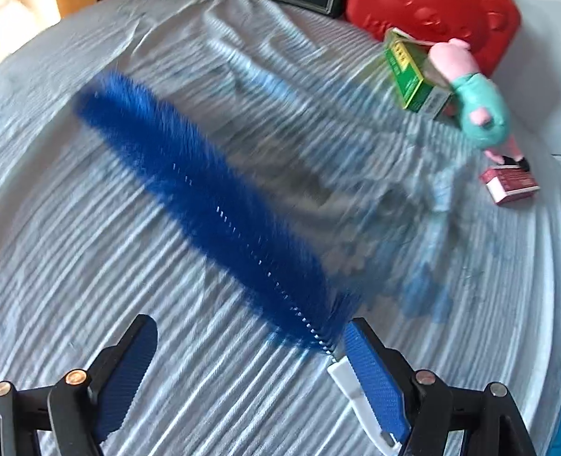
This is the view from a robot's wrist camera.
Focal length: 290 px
How far is the striped cloth at (17, 232) from me, looking through this camera?
=> 16.5 cm, roughly.
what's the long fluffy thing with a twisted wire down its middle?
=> it's a brush with soft bristles and a white handle.
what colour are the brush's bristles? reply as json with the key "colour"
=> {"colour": "blue"}
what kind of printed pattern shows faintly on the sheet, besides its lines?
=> faded blue flowers
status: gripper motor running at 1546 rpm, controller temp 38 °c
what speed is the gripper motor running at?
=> 1546 rpm
How far back from the lens is the blue bottle brush at (202, 204)?
=> 18.7 cm, roughly.
When you look at this photo, can you tell me which of the two, the surface at (334, 255) or the surface at (141, 50), is positioned farther away from the camera that took it?
=> The surface at (141, 50) is the farther one.
